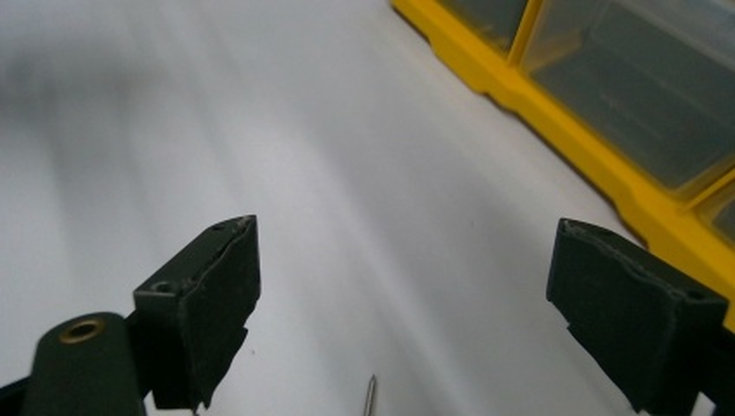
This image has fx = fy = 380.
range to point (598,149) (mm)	199
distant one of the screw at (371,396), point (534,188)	point (534,188)
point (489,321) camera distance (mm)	177
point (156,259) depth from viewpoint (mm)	200
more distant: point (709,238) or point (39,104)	point (39,104)
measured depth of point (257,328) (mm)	179
